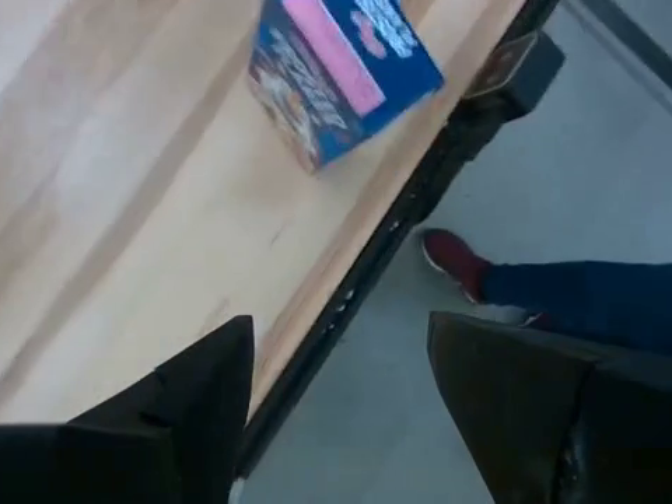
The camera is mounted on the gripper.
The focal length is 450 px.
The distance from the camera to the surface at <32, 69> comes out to 9.6in.
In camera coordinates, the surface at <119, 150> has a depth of 10.3in.
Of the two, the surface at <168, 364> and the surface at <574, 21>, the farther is the surface at <574, 21>.
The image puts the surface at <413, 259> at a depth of 47.2in.
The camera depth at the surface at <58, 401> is 10.3in.
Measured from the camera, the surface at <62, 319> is 10.2in away.
